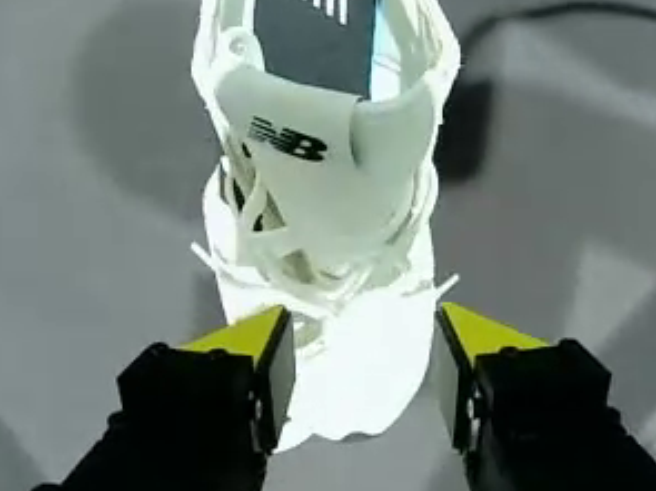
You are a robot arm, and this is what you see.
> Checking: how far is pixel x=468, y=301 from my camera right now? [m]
Roughly 0.269 metres from the viewpoint.
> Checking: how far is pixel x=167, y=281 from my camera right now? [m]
Roughly 0.258 metres from the viewpoint.
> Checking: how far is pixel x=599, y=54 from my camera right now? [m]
Roughly 0.242 metres from the viewpoint.
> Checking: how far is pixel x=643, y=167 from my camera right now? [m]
Roughly 0.260 metres from the viewpoint.
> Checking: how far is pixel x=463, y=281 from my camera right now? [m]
Roughly 0.267 metres from the viewpoint.
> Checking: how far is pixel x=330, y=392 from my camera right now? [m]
Roughly 0.209 metres from the viewpoint.
